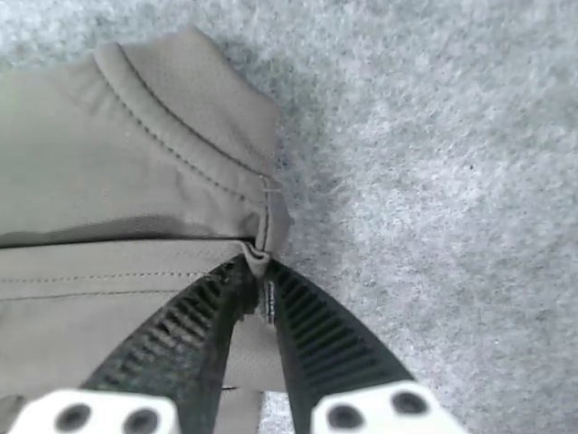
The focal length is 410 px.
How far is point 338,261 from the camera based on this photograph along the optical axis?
0.500ft

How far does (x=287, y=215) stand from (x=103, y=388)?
0.077 metres

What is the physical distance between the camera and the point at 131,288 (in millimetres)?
152

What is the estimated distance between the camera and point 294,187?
137 millimetres

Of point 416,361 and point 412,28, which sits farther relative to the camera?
point 416,361

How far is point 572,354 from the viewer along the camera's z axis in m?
0.173

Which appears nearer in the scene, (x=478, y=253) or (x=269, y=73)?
(x=269, y=73)

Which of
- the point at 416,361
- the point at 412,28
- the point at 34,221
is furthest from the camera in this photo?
the point at 416,361

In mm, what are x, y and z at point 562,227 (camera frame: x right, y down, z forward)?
(92, 3, 142)

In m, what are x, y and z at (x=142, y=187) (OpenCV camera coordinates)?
(-0.047, -0.009, 0.133)

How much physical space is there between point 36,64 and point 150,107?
36mm

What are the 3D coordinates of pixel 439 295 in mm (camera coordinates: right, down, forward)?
(57, 30, 159)

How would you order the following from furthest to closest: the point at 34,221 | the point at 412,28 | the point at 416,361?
the point at 416,361
the point at 34,221
the point at 412,28

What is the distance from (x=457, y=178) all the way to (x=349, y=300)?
0.198 feet

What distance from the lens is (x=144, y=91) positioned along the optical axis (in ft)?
0.393

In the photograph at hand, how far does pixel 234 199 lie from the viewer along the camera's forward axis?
0.132 meters

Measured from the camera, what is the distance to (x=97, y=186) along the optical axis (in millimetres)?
134

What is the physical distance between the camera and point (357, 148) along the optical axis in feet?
0.428

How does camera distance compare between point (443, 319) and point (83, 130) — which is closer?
point (83, 130)

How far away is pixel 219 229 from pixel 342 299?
0.186ft

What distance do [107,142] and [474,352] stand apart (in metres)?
0.161

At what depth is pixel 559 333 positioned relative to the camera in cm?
16.7

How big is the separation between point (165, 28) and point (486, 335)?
16.1 centimetres
